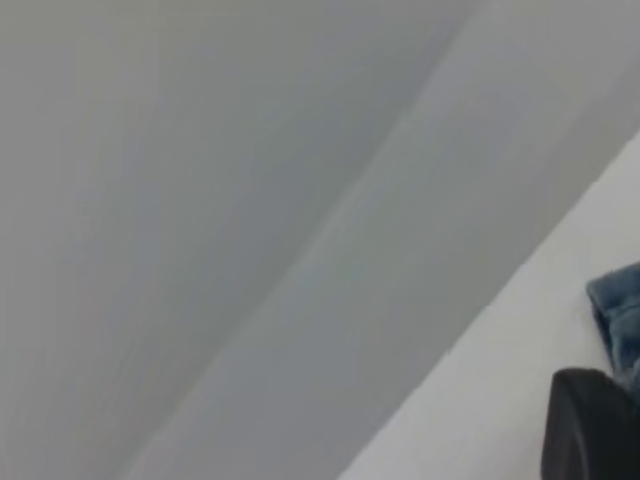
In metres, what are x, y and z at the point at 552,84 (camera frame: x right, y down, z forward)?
(0.083, -0.055, 0.283)

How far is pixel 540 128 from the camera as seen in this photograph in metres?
0.282

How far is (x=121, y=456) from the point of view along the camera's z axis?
0.303m

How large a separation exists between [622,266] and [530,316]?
3.2 centimetres

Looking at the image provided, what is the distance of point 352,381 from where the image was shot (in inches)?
11.39

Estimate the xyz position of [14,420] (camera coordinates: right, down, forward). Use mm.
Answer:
(-106, 63, 277)

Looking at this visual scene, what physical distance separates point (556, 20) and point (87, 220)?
0.176 meters

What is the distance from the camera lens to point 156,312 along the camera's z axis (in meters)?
0.285

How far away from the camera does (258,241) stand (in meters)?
0.291

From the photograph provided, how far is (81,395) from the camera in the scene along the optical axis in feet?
0.937

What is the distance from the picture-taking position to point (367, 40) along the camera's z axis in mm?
268

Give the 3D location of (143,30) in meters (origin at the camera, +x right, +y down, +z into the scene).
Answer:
(-0.052, -0.062, 0.237)

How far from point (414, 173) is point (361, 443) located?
10.0 cm

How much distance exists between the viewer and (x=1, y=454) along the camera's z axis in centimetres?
28.1

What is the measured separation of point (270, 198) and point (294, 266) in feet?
0.095

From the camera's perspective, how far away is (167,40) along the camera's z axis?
0.243 metres

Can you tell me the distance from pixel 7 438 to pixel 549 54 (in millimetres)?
234

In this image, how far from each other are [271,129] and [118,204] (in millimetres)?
57
